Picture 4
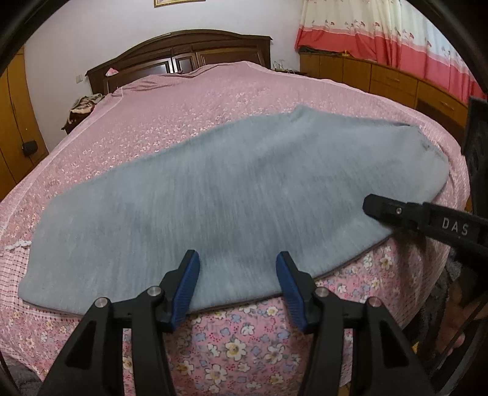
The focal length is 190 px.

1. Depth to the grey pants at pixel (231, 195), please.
Maybe 13.7 cm.
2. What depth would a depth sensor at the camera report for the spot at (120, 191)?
Its depth is about 15.0 cm.
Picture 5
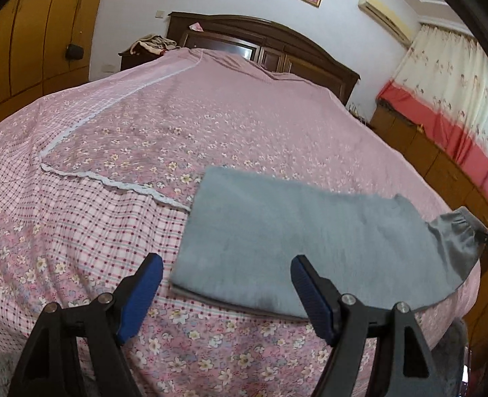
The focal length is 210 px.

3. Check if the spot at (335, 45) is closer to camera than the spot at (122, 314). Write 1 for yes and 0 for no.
0
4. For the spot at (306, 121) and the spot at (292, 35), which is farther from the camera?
the spot at (292, 35)
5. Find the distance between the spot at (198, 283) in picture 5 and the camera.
Maybe 12.6 cm.
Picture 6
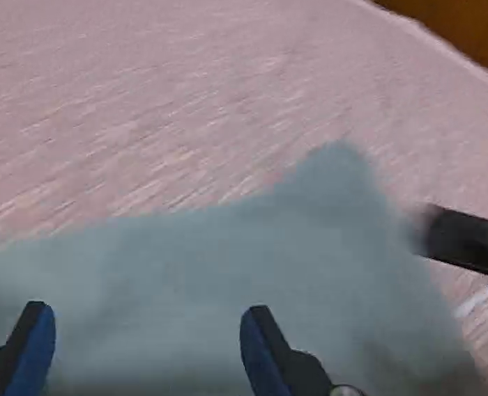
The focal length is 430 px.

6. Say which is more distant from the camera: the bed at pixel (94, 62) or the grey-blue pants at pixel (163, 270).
I'd go with the bed.
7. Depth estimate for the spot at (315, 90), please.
Looks like 45.2 cm.
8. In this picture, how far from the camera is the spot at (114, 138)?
The camera is 29.1 cm from the spot at (114, 138).
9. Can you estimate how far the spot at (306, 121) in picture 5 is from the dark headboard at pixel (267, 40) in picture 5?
176.1 cm
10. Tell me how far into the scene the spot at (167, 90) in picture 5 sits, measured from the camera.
The depth is 44.7 cm.
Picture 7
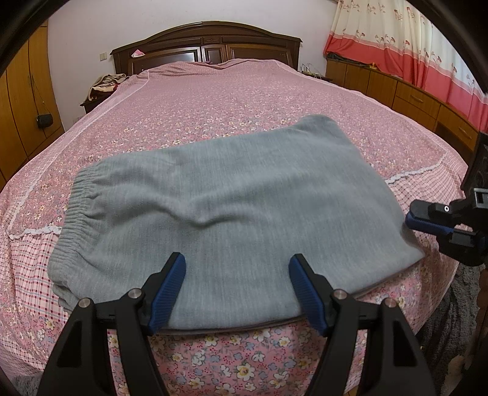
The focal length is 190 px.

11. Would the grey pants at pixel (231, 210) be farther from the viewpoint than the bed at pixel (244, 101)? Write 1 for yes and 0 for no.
0
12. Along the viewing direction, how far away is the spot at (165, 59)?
Roughly 138.1 cm from the viewpoint.
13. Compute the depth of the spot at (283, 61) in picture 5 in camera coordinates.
Somewhere near 174.6 cm.
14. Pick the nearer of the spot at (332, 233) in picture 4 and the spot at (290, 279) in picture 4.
Going with the spot at (290, 279) in picture 4.
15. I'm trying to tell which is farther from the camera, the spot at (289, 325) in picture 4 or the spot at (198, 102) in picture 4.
The spot at (198, 102) in picture 4 is more distant.
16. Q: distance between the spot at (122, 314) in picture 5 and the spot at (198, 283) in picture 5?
roughly 7.1 cm
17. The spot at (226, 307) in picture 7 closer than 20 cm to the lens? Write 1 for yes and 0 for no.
1
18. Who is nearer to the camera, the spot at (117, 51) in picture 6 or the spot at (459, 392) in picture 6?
The spot at (459, 392) in picture 6 is nearer.
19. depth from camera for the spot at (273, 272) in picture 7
The depth is 11.5 cm.
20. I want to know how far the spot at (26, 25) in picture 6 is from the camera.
Close to 42.8 cm.
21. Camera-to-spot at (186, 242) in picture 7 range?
Roughly 12.8 cm from the viewpoint.
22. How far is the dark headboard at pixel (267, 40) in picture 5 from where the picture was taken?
Its depth is about 163.7 cm.
